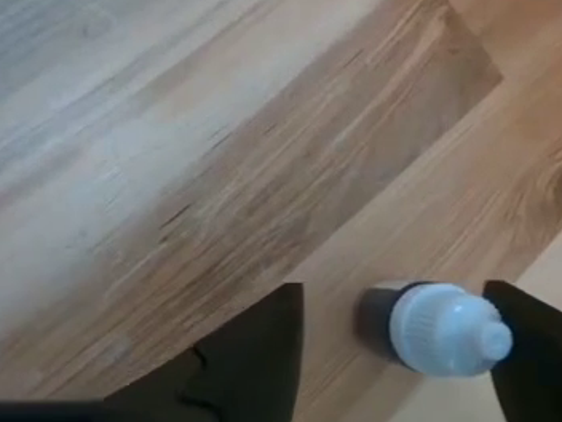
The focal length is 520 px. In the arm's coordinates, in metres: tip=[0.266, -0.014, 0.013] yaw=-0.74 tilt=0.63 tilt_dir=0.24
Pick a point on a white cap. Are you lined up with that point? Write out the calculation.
White cap: pixel (451, 338)
Spot straight below the gripper: (397, 308)
Error right in the picture ≈ 0.001 m
Error up in the picture ≈ -0.006 m
Picture right, in the arm's axes = (cos(yaw), sin(yaw)) = (cos(-0.74), sin(-0.74)) = (0.738, -0.674)
Picture up, in the arm's axes = (-sin(yaw), cos(yaw)) = (0.674, 0.738)
Move = error right * picture right + error up * picture up = 0.001 * (0.738, -0.674) + (-0.006) * (0.674, 0.738) = (-0.003, -0.005) m
New position = tip + move = (0.266, -0.014) + (-0.003, -0.005) = (0.263, -0.019) m
Distance to move = sqrt((-0.003)^2 + (-0.005)^2) = 0.006 m
Lined up (within 0.02 m)? 0.006 < 0.02, so yes
